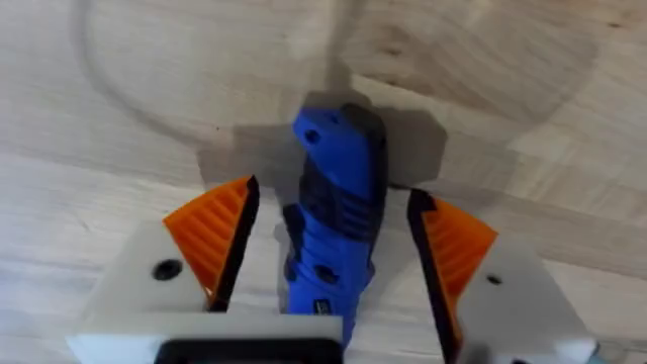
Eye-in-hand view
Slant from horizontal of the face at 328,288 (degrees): 27
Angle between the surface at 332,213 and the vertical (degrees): 71
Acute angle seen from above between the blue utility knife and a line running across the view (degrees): 87
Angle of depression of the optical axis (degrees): 53
